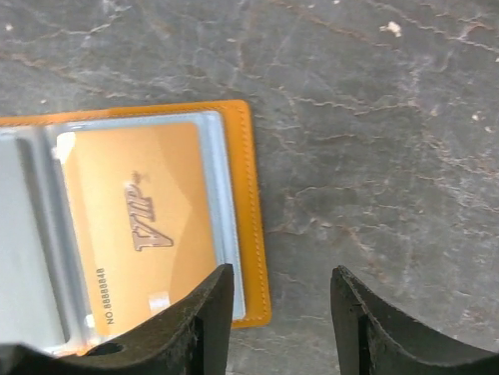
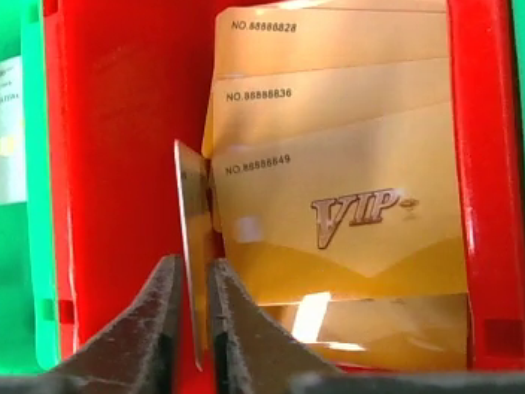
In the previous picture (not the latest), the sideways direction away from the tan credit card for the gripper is right.
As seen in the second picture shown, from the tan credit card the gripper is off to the left.
